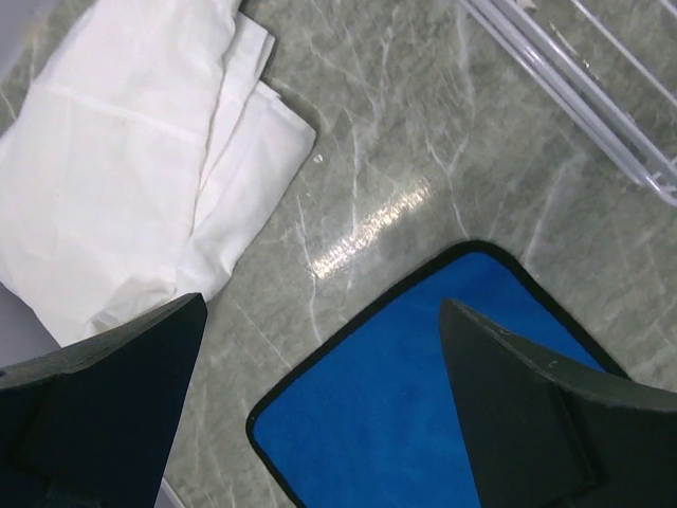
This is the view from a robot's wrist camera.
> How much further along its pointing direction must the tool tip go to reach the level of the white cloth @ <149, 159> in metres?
0.200 m from the fingertips.
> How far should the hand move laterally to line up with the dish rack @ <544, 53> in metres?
Close to 0.138 m right.
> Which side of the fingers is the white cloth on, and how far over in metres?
0.154 m left, roughly.
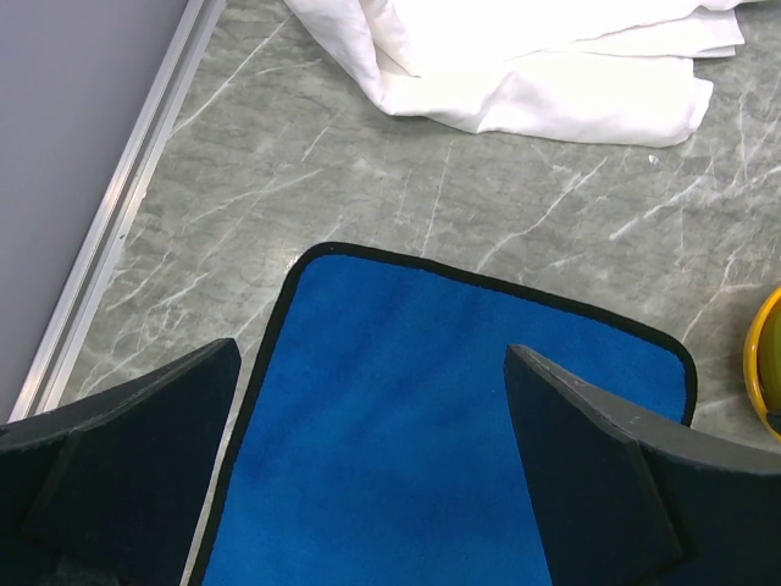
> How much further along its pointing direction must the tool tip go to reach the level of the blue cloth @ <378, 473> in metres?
0.023 m from the fingertips.
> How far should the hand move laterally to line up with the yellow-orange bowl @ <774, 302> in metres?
Close to 0.228 m right.
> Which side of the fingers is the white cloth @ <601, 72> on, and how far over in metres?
0.147 m right, roughly.
